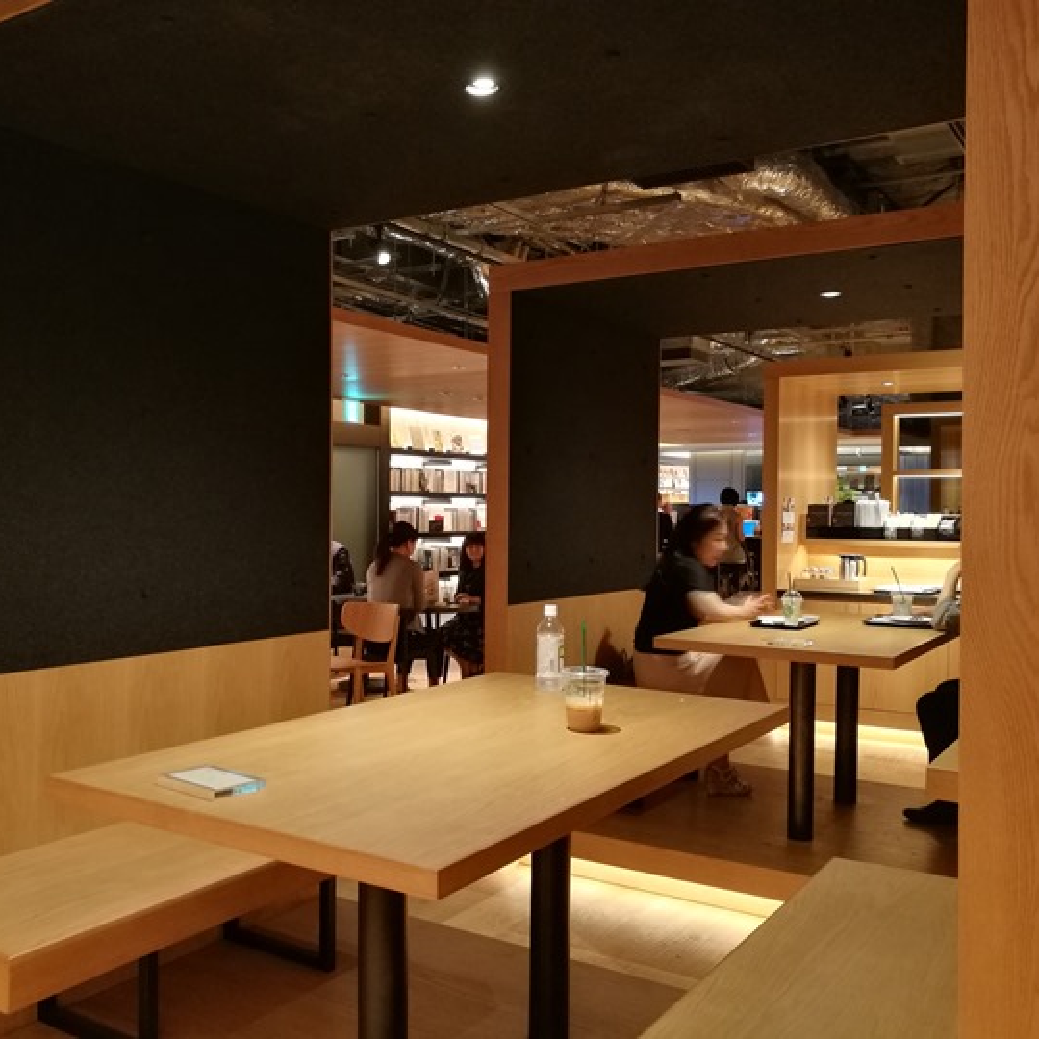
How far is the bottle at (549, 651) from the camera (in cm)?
274.3
